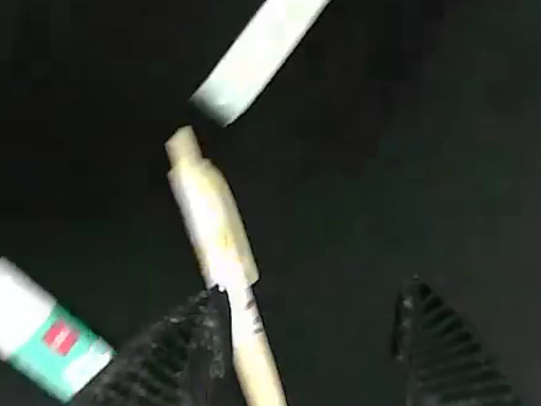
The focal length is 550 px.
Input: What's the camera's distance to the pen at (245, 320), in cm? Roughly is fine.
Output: Approx. 21 centimeters
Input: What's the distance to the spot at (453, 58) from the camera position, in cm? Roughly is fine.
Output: Approx. 26 centimeters
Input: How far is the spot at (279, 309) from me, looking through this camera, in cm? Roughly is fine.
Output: Approx. 23 centimeters
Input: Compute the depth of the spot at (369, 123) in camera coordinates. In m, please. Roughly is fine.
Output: Approx. 0.24 meters
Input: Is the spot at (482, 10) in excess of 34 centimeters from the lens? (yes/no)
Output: No
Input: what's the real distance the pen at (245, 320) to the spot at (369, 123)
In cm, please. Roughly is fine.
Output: Approx. 10 centimeters
